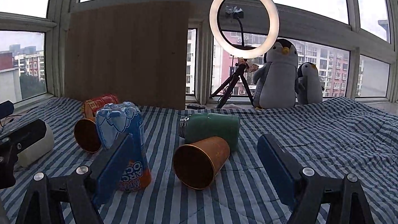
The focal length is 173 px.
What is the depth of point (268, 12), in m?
0.45
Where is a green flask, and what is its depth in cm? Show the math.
Pixel: (211, 126)
Edges: (185, 124), (239, 134)
Apparent size = √((239 − 185)² + (134 − 124)²) = 55 px
Real size ≈ 11.0 cm
Distance from the camera = focal length × real size ÷ apparent size = 173 × 11.0 ÷ 55 = 34.6 cm
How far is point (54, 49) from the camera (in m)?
0.63
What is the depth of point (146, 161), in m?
0.23
